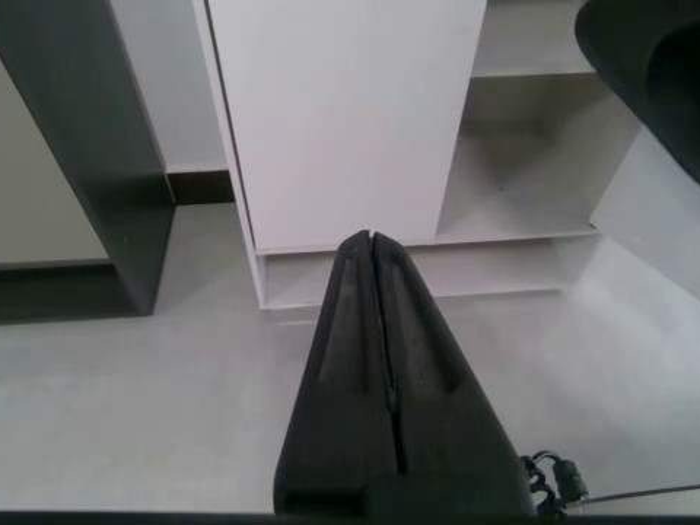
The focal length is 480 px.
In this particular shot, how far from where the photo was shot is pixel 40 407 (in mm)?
567

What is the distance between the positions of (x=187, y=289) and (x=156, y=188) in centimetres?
16.2

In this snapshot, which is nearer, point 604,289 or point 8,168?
point 8,168

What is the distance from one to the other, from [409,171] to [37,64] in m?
0.36

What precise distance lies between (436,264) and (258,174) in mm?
317

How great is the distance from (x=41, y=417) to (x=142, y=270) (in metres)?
0.21

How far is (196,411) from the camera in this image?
57.1 centimetres

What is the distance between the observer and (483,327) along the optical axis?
65.9cm

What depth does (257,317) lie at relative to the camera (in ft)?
2.17

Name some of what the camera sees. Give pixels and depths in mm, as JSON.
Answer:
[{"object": "slippers", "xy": [699, 88], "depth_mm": 370}]

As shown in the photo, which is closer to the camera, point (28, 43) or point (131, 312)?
point (28, 43)

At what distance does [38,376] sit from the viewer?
23.32 inches

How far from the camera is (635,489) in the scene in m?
0.54

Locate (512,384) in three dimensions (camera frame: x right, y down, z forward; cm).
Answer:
(20.5, 15.4, 60.7)

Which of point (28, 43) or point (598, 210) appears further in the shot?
point (598, 210)

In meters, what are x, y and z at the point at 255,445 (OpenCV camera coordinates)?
(-0.110, 0.213, 0.547)

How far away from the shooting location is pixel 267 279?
669mm

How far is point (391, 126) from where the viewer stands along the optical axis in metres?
0.46
